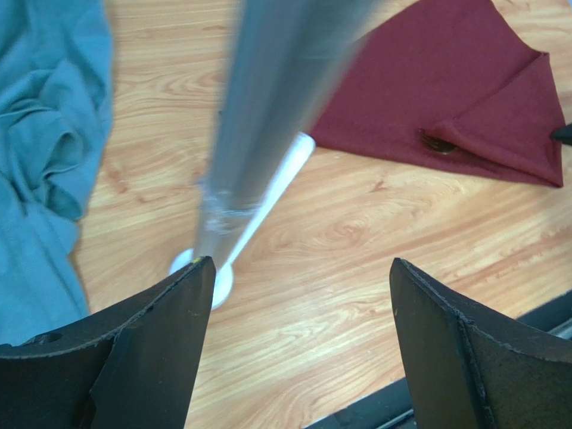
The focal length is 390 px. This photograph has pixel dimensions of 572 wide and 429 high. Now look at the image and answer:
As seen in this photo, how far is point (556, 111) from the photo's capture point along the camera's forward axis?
0.558 m

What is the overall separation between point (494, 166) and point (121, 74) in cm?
46.9

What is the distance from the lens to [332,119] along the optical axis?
0.460 m

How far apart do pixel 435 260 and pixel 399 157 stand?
131 mm

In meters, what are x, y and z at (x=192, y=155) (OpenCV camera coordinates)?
(-0.097, -0.062, 0.411)

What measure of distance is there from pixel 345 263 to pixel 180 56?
0.963 feet

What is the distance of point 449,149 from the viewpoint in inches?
19.39

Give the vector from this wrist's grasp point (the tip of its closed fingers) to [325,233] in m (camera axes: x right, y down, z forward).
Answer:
(0.037, 0.001, 0.272)

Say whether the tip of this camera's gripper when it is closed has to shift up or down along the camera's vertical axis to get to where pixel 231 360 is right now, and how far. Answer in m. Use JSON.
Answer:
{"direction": "down", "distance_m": 0.117}

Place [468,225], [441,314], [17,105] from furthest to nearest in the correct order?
[468,225], [17,105], [441,314]

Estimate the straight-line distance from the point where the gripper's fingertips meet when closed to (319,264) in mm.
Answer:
265

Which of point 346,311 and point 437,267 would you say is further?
point 437,267

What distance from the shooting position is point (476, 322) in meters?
0.084

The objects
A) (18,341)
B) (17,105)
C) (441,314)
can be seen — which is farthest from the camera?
(17,105)

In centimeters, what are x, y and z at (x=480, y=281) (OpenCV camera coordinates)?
(23.4, 8.0, 45.1)

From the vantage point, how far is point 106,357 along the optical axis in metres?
0.070

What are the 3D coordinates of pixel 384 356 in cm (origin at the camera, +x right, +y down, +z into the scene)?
(10.3, 14.9, 39.9)

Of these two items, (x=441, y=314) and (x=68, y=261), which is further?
(x=68, y=261)

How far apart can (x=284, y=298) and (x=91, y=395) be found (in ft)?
1.094

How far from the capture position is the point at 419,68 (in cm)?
51.9

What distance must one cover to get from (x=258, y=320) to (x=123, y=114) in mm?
251

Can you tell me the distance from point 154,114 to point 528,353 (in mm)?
415

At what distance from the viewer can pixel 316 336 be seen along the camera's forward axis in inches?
15.31

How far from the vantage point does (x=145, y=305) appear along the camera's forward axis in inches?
3.75

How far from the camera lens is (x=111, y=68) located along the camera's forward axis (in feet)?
1.272

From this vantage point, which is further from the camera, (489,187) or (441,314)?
(489,187)

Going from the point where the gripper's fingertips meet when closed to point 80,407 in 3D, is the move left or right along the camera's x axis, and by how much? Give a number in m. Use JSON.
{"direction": "left", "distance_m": 0.039}
